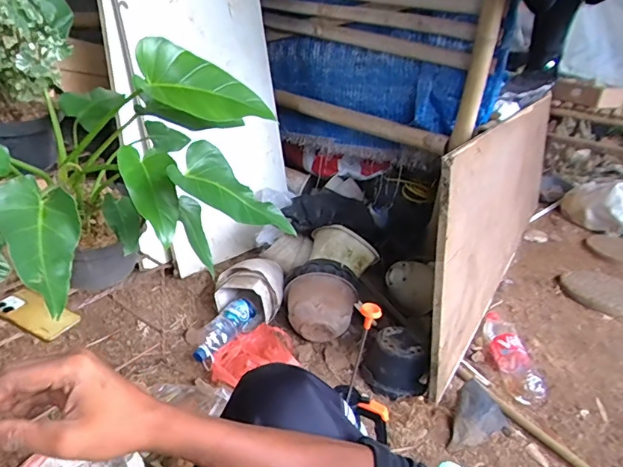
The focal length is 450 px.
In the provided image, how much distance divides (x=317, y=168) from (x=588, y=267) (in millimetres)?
1241

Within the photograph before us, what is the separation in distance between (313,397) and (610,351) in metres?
1.303

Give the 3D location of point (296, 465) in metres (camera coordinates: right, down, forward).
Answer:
(-0.012, 0.192, 0.371)

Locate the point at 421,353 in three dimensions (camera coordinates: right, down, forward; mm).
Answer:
(279, 306, 1138)

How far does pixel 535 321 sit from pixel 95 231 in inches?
53.21

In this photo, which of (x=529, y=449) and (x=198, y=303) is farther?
(x=198, y=303)

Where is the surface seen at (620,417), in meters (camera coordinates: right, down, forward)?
(0.784, 0.468, 1.139)

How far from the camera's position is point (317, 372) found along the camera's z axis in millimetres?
1222

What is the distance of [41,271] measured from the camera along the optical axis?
0.572 m

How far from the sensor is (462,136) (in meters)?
1.344

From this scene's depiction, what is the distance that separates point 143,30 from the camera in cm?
134.7

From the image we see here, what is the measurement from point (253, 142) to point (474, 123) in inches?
32.02

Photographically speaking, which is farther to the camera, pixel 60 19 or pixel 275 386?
pixel 60 19

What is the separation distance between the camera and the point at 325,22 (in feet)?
5.431

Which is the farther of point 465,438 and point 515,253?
point 515,253

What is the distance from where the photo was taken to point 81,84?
1.497m

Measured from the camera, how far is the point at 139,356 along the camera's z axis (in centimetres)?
122.3

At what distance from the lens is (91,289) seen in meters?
0.959

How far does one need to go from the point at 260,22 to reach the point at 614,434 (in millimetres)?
1666

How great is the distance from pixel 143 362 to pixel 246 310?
308 mm

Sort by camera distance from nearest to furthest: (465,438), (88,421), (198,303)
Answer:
(88,421)
(465,438)
(198,303)

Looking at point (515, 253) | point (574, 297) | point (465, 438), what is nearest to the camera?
point (465, 438)

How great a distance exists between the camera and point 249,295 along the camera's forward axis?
4.339 ft
